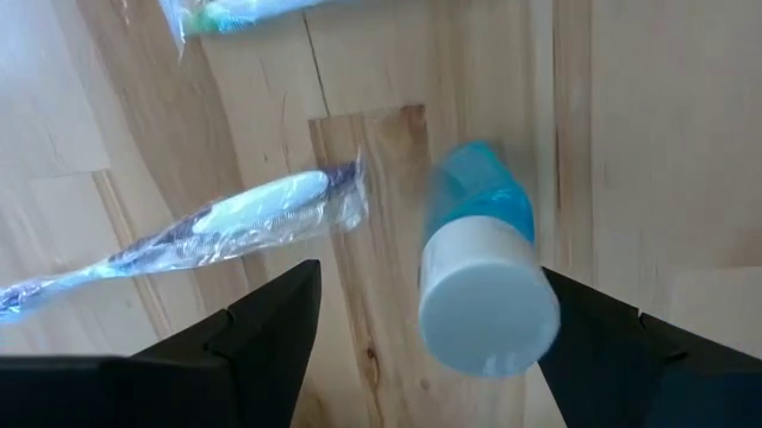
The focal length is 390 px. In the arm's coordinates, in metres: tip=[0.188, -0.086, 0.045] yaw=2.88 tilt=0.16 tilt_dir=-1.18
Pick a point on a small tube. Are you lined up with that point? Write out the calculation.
Small tube: pixel (486, 287)
Going straight down, the gripper lands at: (420, 236)
Error right in the picture ≈ 0.011 m
Error up in the picture ≈ 0.017 m (measured in the arm's xy plane; from this camera angle, the point appears below the landing spot)
Picture right, in the arm's axes = (cos(yaw), sin(yaw)) = (cos(2.88), sin(2.88)) = (-0.966, 0.259)
Picture up, in the arm's axes = (-sin(yaw), cos(yaw)) = (-0.259, -0.966)
Move = error right * picture right + error up * picture up = 0.011 * (-0.966, 0.259) + 0.017 * (-0.259, -0.966) = (-0.015, -0.014) m
Goal = tip + move = (0.188, -0.086) + (-0.015, -0.014) = (0.173, -0.100) m
Length of the move = sqrt((-0.015)^2 + (-0.014)^2) = 0.021 m
Lined up (within 0.02 m)? 0.021 >= 0.02, so no
